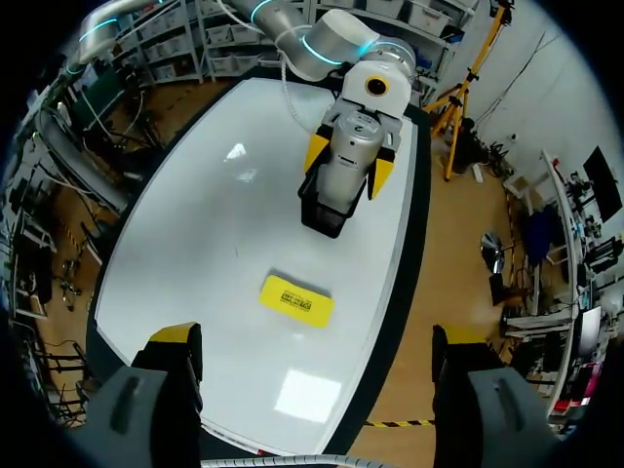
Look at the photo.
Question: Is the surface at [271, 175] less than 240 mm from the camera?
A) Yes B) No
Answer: B) No

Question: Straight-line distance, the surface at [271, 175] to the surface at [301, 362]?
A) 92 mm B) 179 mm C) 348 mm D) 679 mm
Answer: C) 348 mm

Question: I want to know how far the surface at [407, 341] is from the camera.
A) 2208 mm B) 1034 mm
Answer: B) 1034 mm

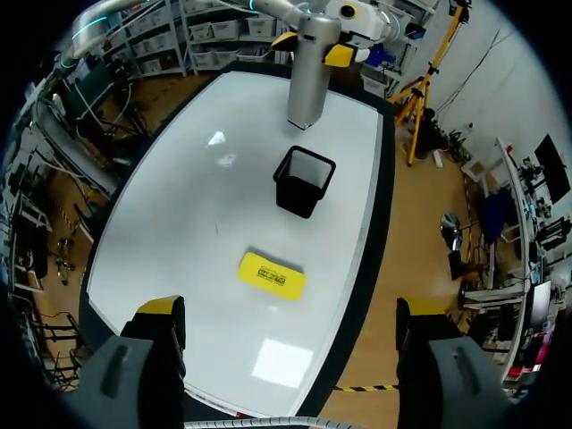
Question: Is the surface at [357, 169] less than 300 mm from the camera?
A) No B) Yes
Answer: A) No

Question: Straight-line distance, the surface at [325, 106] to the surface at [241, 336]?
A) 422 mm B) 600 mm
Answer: B) 600 mm

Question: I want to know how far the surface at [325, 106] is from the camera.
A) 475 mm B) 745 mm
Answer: A) 475 mm

